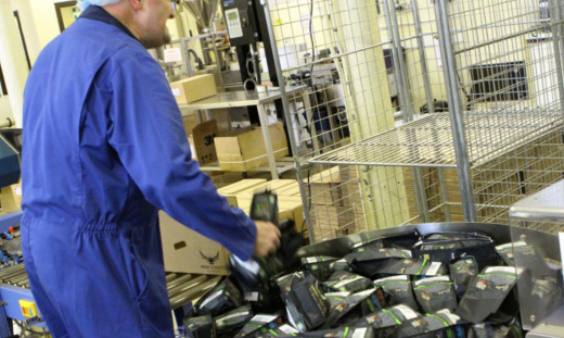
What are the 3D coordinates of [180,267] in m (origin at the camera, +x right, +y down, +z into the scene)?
(-0.36, 0.35, 2.34)

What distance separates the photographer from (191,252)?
228 cm

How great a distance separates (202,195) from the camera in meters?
1.56

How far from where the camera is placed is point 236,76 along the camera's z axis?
781cm

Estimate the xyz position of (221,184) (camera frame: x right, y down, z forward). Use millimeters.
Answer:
(-615, 155, 6762)

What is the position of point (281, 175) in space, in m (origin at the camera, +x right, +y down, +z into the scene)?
(0.00, 0.06, 6.32)

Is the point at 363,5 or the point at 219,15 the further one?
the point at 219,15

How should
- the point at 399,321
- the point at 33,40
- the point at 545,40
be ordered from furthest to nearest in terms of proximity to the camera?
the point at 33,40
the point at 545,40
the point at 399,321

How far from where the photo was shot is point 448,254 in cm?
175

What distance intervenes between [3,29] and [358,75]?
4.27 m

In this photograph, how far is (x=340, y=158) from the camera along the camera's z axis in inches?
94.1

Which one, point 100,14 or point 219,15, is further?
point 219,15

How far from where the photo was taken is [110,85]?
5.33 feet

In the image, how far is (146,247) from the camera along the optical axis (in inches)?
67.9

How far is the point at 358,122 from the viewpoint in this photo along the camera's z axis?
3036 mm

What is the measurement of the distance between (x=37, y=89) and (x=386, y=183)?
1713 mm

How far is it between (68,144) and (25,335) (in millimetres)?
1338

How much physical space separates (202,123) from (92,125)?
4624 millimetres

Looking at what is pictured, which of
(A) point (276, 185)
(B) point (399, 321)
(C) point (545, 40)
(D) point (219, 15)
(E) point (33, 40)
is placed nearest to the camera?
(B) point (399, 321)

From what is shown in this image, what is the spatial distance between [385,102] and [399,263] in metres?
1.40

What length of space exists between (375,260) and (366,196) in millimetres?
1169

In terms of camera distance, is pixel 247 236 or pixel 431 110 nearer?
pixel 247 236

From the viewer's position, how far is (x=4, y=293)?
2515mm
